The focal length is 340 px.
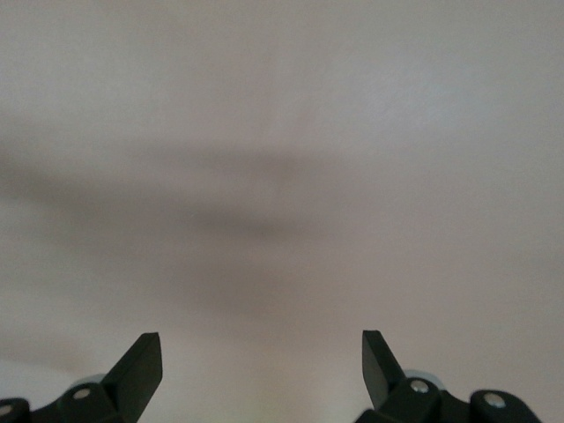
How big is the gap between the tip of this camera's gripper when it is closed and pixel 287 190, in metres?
0.353

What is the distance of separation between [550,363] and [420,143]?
1.261 ft

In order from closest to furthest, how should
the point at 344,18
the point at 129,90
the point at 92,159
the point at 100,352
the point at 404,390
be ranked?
the point at 404,390, the point at 344,18, the point at 129,90, the point at 92,159, the point at 100,352

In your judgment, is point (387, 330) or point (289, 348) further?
point (289, 348)

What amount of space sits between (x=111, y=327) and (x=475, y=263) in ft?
2.046

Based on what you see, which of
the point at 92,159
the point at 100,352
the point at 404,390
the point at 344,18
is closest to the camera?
the point at 404,390

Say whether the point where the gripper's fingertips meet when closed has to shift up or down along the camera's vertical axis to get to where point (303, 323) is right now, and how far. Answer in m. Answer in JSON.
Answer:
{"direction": "down", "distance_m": 0.121}

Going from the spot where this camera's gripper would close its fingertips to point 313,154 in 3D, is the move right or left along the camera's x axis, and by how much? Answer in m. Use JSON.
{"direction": "right", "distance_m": 0.052}

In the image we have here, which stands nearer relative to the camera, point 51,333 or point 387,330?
point 387,330

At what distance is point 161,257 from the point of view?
1.866ft

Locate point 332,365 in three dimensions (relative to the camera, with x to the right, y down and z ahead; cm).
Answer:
(8.1, 25.4, 56.6)

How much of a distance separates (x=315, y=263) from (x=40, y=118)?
497 millimetres

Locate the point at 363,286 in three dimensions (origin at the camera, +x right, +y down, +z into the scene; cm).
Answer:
(12.1, 11.3, 52.2)

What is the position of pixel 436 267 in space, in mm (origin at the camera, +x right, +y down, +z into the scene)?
(222, 80, 495)

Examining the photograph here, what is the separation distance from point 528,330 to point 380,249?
0.812 ft

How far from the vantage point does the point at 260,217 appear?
52.2 cm

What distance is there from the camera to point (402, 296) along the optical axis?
51.5 centimetres

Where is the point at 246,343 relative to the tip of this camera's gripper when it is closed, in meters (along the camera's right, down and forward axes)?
(-0.054, 0.164, 0.419)

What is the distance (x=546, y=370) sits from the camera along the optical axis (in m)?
0.506

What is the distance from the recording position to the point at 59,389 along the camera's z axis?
686 millimetres

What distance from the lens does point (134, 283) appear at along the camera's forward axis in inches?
23.28

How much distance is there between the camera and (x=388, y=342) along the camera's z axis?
53.8cm

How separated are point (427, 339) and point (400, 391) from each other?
48.4cm

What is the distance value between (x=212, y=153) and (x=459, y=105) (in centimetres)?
34.5

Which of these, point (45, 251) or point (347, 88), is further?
point (45, 251)

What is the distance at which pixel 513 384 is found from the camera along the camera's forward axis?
0.521m

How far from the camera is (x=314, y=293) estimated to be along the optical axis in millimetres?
538
